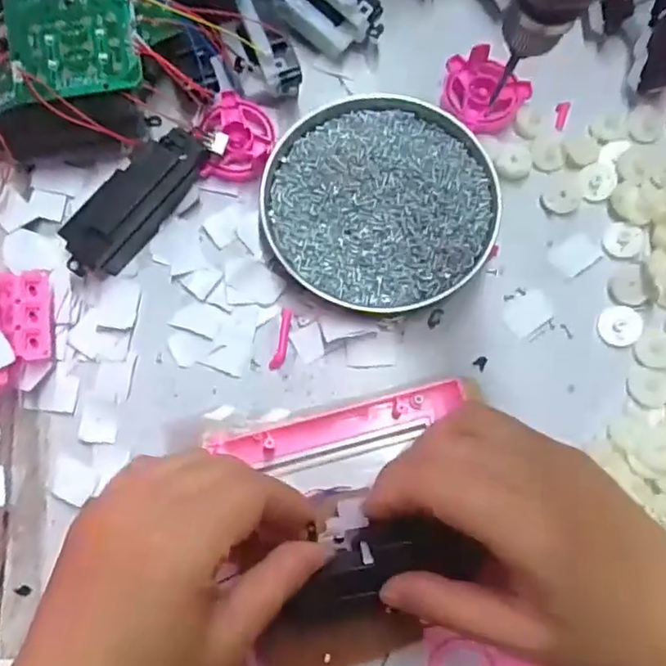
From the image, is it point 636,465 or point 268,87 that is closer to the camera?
point 636,465

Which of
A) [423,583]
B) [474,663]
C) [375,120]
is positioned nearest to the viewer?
[423,583]

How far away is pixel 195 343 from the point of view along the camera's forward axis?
36.3cm

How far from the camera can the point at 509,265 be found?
0.378 metres

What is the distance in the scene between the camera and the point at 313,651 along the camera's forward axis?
0.976 feet

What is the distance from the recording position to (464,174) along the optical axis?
14.44 inches

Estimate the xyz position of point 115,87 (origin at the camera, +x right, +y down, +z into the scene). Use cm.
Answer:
(-12.5, -14.1, 35.9)

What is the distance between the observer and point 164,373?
1.176ft

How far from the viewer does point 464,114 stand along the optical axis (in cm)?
39.5

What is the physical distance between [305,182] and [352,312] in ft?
0.273

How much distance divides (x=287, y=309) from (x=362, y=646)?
0.182m

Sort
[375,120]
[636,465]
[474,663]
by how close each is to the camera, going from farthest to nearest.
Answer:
[375,120] > [636,465] > [474,663]

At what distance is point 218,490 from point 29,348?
0.166 metres

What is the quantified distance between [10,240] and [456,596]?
310 mm

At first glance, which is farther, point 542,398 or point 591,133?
point 591,133

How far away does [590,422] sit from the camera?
35.2 centimetres

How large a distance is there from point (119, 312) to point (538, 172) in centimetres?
27.0

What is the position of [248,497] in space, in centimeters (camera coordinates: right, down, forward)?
(-3.1, 6.1, 23.0)

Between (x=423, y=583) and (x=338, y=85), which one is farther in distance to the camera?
(x=338, y=85)

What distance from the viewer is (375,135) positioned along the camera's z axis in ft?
1.220

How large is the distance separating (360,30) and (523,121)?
117 mm

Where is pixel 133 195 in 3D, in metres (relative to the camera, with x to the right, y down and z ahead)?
(-0.111, -0.077, 0.350)

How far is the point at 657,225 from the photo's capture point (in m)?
0.378
